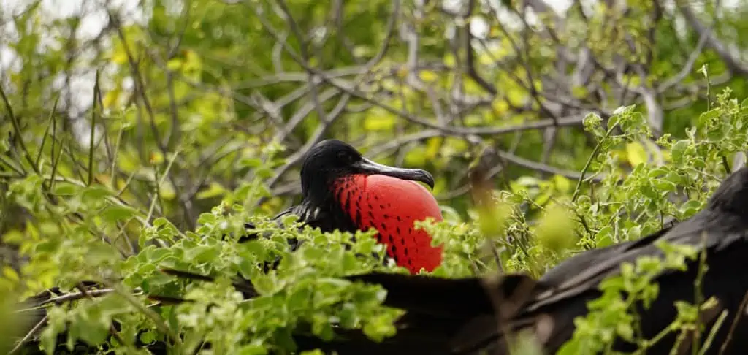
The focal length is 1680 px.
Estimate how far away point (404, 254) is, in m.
2.042
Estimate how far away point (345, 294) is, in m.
1.445
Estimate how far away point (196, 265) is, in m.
1.571
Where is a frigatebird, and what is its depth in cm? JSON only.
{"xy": [367, 201], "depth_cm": 213.8}
